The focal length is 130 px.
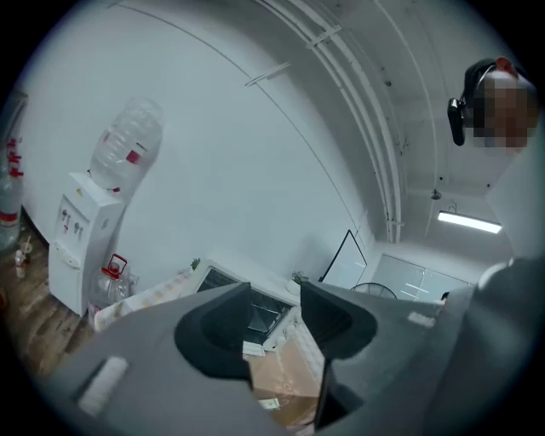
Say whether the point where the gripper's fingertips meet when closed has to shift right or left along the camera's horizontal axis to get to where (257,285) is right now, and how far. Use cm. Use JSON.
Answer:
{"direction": "left", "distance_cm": 5.2}

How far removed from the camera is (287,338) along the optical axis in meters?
0.385

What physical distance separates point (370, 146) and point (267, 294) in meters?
1.796

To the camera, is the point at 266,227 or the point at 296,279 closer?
the point at 296,279

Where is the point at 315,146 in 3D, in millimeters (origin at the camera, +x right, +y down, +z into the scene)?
(443, -762, 1201)

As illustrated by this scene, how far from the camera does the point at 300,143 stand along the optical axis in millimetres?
1093

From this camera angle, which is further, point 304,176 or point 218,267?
point 304,176

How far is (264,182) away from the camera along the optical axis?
97.5cm

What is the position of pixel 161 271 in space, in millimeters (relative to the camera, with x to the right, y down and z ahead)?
(-748, 346, 666)

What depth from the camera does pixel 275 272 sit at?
1185 mm

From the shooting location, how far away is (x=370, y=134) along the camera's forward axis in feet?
3.505

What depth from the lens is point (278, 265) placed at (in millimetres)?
1186

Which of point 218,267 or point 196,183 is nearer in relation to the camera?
point 218,267

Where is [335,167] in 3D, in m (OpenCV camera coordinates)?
(0.773, -0.645, 1.424)

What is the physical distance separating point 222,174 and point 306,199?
0.805 m

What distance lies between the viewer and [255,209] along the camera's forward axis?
976mm

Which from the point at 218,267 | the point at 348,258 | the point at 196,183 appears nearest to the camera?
the point at 218,267

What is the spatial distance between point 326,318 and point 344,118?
2.330 m

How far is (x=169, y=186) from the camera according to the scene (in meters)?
0.644

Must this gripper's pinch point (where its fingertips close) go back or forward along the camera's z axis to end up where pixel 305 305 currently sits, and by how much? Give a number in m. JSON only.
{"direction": "back", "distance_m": 0.023}

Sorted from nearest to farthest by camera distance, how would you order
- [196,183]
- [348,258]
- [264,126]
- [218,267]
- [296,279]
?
[218,267]
[296,279]
[196,183]
[264,126]
[348,258]

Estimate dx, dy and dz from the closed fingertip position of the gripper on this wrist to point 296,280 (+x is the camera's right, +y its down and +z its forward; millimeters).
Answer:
(78, 169, 328)

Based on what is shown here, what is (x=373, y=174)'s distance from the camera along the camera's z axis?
2165mm

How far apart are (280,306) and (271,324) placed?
0.292 ft

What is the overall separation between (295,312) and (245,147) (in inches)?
39.57

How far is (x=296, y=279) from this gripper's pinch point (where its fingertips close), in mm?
378

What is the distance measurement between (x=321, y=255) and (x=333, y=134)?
153.8 cm
